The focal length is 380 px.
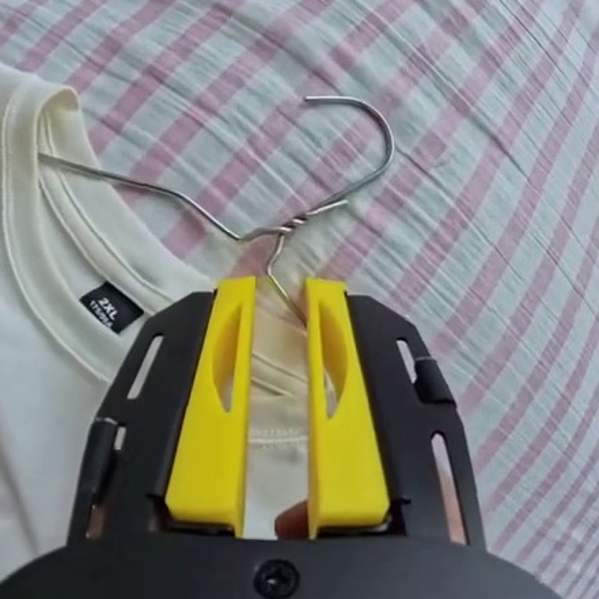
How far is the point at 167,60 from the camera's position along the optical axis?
16.3 cm

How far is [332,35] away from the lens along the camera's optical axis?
17.6 centimetres

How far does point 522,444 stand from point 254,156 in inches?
8.83

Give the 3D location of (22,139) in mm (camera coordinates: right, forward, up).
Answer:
(-134, 144, 77)

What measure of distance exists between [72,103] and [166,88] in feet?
0.161

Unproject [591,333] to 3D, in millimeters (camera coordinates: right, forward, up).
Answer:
(198, 215, -25)

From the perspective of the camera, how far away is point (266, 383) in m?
0.166

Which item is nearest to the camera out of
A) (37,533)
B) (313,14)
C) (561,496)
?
(37,533)

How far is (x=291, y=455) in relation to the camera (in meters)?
0.168

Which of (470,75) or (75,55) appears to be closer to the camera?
(75,55)

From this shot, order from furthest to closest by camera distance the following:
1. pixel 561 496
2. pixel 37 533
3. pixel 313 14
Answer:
pixel 561 496 → pixel 313 14 → pixel 37 533

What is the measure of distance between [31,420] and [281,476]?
0.392 ft

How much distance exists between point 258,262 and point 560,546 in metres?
0.307

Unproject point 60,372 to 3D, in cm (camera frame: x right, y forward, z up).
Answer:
(-10.5, 14.6, -3.4)

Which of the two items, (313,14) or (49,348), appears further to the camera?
(313,14)

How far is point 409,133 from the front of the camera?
7.29 inches

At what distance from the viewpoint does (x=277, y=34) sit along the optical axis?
17.1cm

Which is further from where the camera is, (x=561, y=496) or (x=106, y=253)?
(x=561, y=496)

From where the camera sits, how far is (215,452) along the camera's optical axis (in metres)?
0.068

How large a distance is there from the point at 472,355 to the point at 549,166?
5.31 inches

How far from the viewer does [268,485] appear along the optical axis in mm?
167

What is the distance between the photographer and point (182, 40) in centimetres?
16.4

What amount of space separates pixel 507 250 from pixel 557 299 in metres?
0.052
